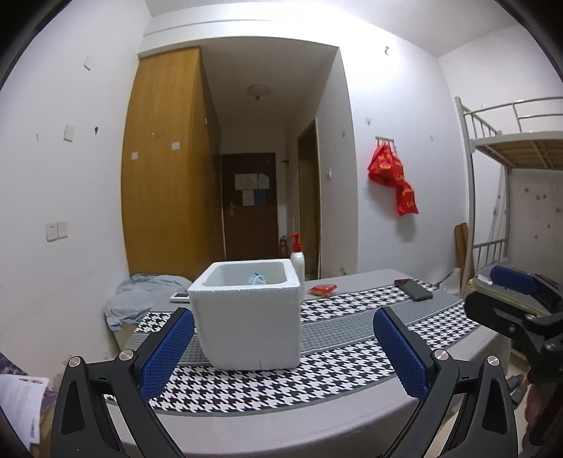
(1) Out of the surface at (330, 273) and the surface at (352, 176), which is closer in?
Solution: surface at (352, 176)
(2) What's the distance to the surface at (382, 180) from the camera position? I need it in metres.
Solution: 1.53
(3) checking depth order, the surface at (349, 172) or the surface at (226, 231) nearer the camera?
Solution: surface at (349, 172)
(4) Based on this photo, what's the distance between the surface at (220, 137) and the surface at (349, 172)? I need it in metres.
Solution: 3.00
